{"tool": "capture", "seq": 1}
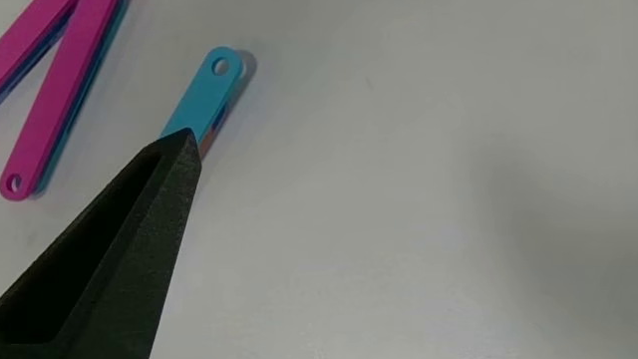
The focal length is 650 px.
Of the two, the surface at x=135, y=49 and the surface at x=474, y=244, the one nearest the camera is the surface at x=474, y=244.
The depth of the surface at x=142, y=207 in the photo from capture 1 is 105 millimetres.
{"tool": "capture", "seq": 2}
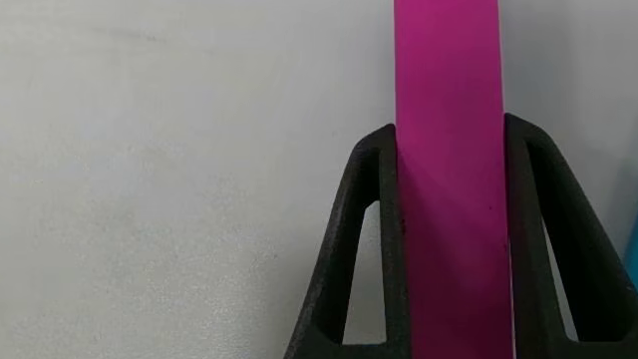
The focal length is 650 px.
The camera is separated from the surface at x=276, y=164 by 141 millimetres.
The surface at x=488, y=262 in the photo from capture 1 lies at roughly 257 millimetres from the camera.
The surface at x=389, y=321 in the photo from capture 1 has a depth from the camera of 267 millimetres.
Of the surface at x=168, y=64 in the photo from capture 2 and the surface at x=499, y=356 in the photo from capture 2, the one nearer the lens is the surface at x=499, y=356 in the photo from capture 2.
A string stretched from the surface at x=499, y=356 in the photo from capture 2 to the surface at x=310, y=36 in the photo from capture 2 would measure 78 millimetres.
